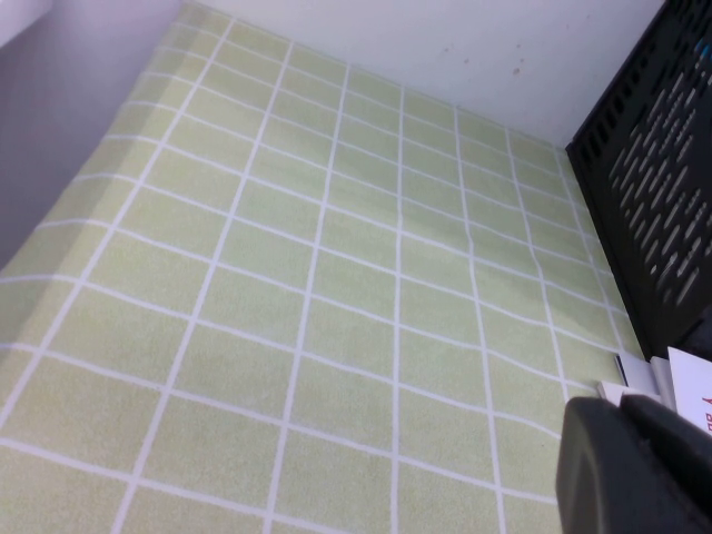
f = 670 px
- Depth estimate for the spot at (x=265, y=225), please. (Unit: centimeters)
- ~36.0 cm
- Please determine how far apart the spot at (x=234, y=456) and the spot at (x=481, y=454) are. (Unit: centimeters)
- ~11.2 cm
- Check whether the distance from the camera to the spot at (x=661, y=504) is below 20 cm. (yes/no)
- Yes
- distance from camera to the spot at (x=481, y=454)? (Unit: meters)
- ~0.300 m
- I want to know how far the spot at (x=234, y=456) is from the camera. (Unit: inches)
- ~9.9 in
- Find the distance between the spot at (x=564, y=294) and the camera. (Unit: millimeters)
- ~423 mm
